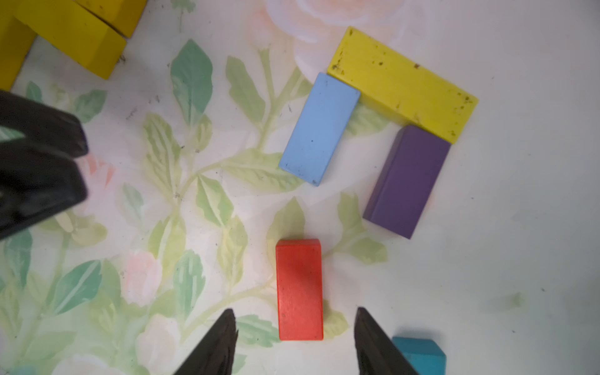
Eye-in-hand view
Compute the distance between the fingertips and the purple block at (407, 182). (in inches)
3.8 in

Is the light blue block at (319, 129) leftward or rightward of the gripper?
Right

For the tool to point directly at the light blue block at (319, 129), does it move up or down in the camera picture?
Up

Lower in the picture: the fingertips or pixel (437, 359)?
Pixel (437, 359)

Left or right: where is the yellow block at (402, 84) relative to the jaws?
Right

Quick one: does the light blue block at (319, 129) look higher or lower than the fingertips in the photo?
Higher

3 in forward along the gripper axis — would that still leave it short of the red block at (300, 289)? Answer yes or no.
No

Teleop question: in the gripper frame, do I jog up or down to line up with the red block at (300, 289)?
Down

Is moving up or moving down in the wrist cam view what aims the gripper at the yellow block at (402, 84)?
Up

